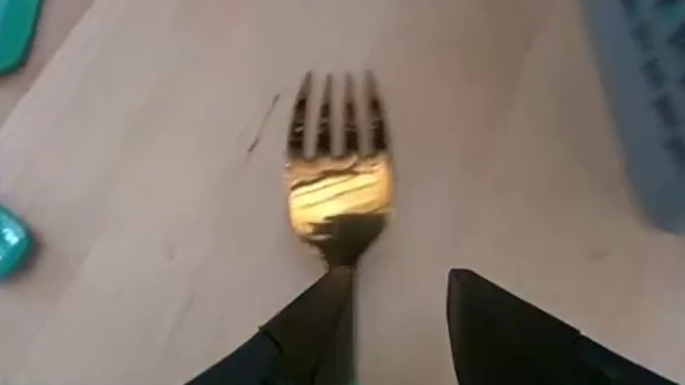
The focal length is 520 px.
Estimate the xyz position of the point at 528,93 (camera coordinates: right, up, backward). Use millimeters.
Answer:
(58, 31, -163)

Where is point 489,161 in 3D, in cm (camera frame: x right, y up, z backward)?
(4.4, 0.9, -15.4)

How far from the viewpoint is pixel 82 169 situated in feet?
0.50

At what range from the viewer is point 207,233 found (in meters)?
0.14

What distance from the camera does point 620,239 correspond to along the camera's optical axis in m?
0.15

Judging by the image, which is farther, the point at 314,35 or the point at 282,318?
the point at 314,35

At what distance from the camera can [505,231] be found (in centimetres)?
14.6

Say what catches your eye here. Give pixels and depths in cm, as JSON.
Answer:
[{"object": "gold fork", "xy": [335, 171], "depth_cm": 13.3}]

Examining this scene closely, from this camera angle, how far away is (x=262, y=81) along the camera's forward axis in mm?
164

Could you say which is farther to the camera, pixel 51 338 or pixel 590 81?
pixel 590 81

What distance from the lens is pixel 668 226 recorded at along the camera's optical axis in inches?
5.79

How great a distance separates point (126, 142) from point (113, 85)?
2.2cm

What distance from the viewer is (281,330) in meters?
0.07

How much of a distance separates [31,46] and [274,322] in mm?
146

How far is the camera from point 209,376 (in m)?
0.06

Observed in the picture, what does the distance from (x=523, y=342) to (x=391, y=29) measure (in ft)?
0.42

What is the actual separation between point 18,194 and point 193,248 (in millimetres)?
56

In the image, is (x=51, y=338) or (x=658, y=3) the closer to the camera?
(x=51, y=338)
